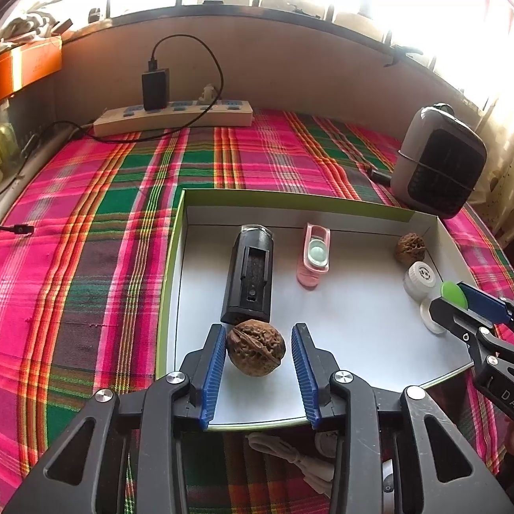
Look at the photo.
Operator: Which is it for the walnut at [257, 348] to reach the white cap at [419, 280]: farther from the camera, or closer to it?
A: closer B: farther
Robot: B
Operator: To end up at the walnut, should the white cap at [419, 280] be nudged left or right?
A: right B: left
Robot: B
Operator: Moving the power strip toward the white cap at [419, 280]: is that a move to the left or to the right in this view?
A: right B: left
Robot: A
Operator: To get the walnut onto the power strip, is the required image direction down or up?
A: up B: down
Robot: A
